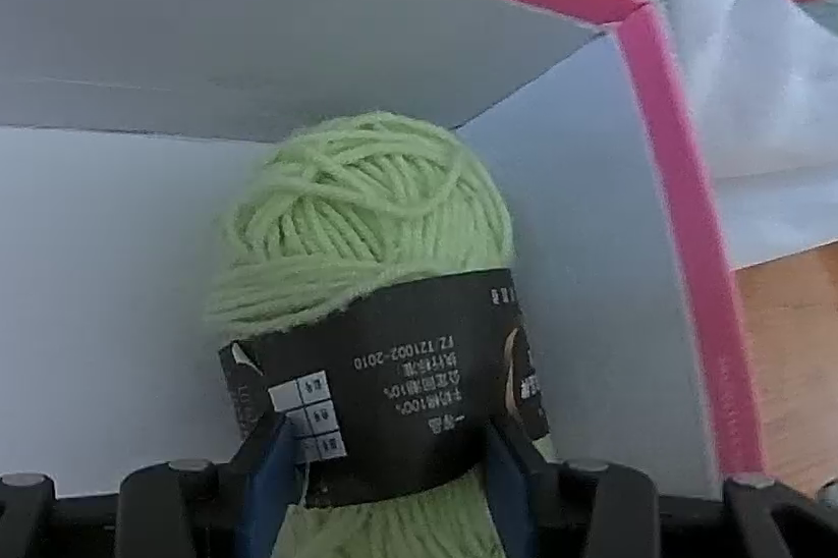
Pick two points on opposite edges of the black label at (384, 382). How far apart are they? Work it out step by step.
Actual size ≈ 3.7 cm
Edge pixels: (360, 299), (417, 491)
Size in pixels = sqrt((417 - 360)^2 + (491 - 299)^2) = 200 px
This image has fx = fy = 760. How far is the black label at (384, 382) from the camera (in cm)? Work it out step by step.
Distance = focal length * actual size / size in pixels = 760 * 3.7 / 200 = 14.1 cm
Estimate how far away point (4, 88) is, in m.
0.166
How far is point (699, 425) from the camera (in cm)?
16.2
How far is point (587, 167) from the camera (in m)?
0.191
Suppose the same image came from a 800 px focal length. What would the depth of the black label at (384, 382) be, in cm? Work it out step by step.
Distance = focal length * actual size / size in pixels = 800 * 3.7 / 200 = 14.8 cm
